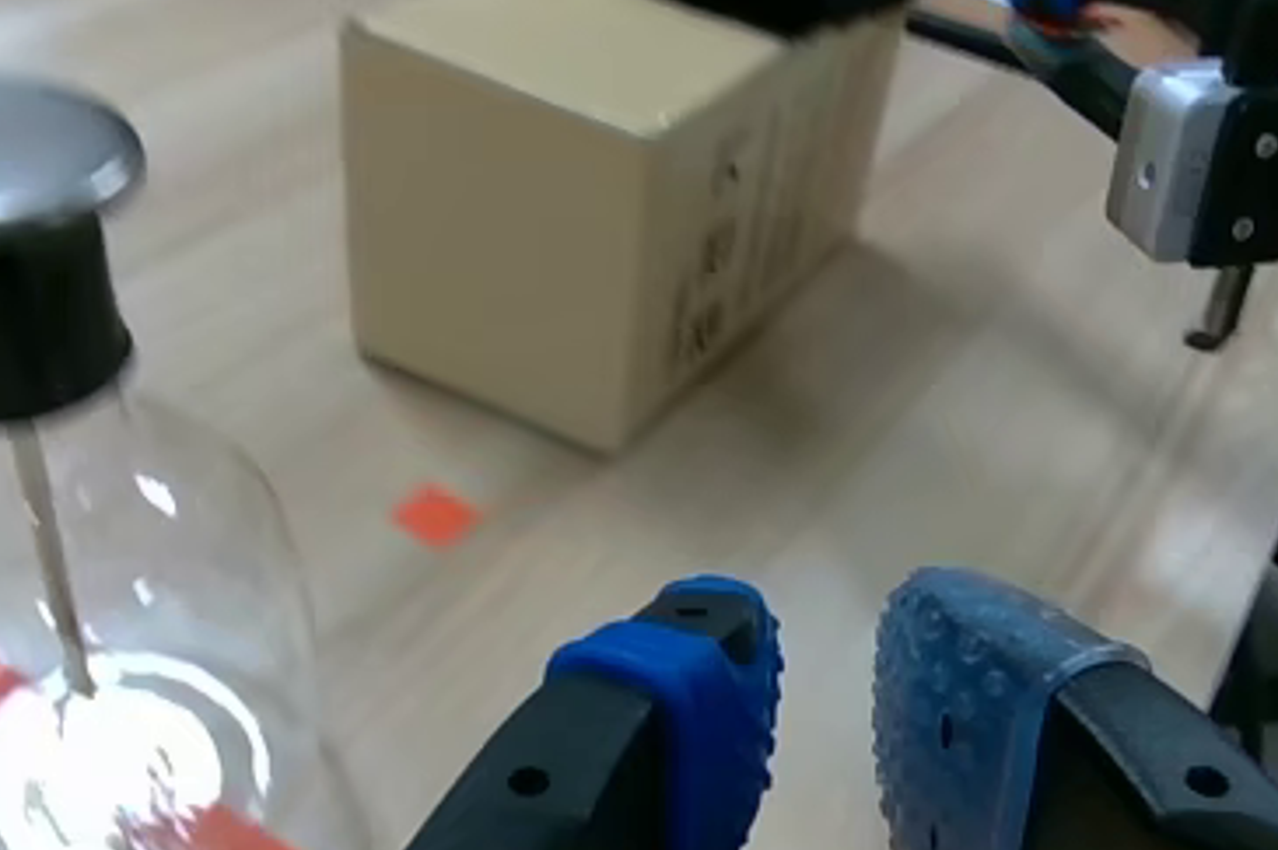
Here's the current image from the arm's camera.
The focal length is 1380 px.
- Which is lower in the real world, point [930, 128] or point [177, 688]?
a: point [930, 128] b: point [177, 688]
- a
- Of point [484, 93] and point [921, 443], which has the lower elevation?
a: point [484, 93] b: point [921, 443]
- b
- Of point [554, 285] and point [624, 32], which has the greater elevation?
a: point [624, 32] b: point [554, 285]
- a
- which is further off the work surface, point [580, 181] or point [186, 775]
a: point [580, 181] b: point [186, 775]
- a
